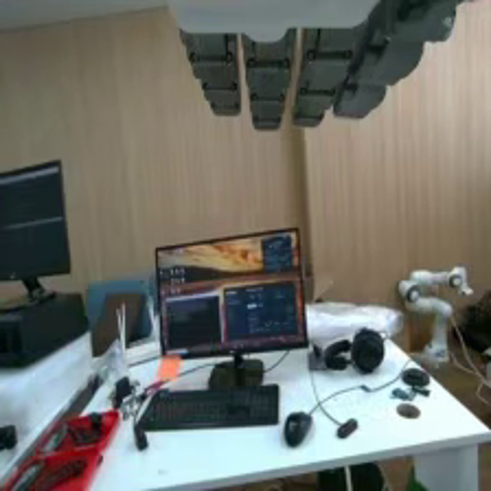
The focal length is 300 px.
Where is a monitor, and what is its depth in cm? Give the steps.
Pixel: (235, 294)
Edges: (161, 300), (300, 288)
Size in pixels = √((300 − 161)² + (300 − 288)²) = 140 px
Physical size ≈ 51.9 cm
Depth = focal length × physical size ÷ size in pixels = 300 × 51.9 ÷ 140 = 111.2 cm
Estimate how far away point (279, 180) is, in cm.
274.4
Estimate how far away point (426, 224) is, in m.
2.657
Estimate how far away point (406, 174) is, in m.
2.614
